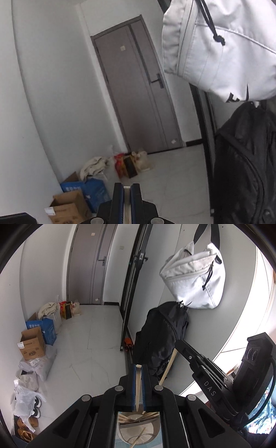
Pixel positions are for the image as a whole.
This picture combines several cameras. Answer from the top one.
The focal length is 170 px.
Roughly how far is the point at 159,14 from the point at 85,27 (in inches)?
45.89

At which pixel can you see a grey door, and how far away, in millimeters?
(141, 86), 2394 millimeters

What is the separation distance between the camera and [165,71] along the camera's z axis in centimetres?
29.8

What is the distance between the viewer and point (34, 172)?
981 mm

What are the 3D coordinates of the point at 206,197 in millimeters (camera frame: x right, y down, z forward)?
(533, 622, 1082)

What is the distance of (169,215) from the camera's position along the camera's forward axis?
1013 millimetres

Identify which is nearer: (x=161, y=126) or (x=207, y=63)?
(x=207, y=63)

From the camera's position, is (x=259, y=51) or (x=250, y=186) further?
(x=250, y=186)

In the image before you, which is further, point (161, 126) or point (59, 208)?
point (161, 126)

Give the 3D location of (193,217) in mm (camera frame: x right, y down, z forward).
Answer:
(388, 677, 918)

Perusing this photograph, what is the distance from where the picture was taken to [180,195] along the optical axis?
1.224 m

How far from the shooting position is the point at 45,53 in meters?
1.481

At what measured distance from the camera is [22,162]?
91.2 cm

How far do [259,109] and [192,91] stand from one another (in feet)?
1.653

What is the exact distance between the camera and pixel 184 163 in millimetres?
1807

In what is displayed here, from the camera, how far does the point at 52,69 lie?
1.544 metres

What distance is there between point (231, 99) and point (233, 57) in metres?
0.078

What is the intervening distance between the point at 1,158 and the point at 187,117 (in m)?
2.168
